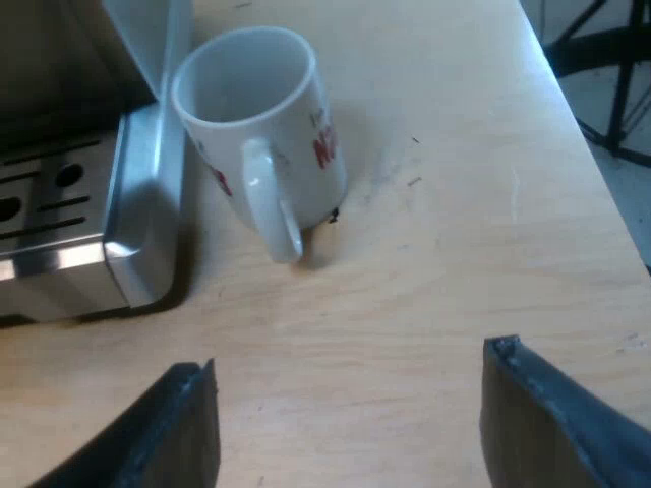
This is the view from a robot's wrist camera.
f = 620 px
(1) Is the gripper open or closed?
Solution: The gripper is open.
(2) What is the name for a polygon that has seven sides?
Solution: A heptagon
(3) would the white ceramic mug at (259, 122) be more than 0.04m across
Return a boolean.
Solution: True
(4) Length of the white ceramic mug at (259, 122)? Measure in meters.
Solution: 0.124m.
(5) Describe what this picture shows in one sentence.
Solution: A white mug with red markings sits on a light wooden surface beside a shiny metal appliance with a slotted tray, with two dark gripper fingers in the foreground.
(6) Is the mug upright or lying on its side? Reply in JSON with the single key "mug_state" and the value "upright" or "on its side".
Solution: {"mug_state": "upright"}
